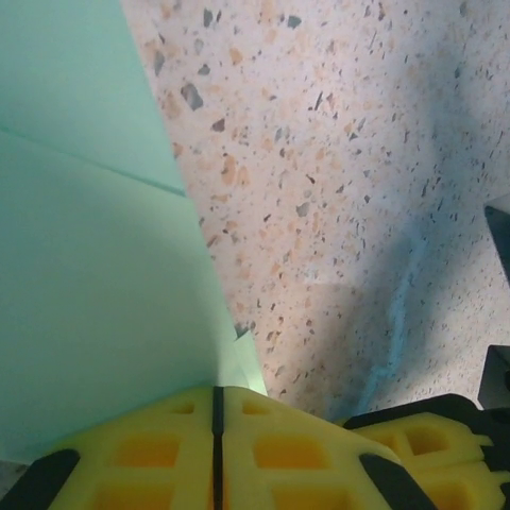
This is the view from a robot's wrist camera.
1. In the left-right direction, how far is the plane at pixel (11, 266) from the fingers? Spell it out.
Left: three centimetres
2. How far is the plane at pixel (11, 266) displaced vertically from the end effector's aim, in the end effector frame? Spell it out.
Up: five centimetres
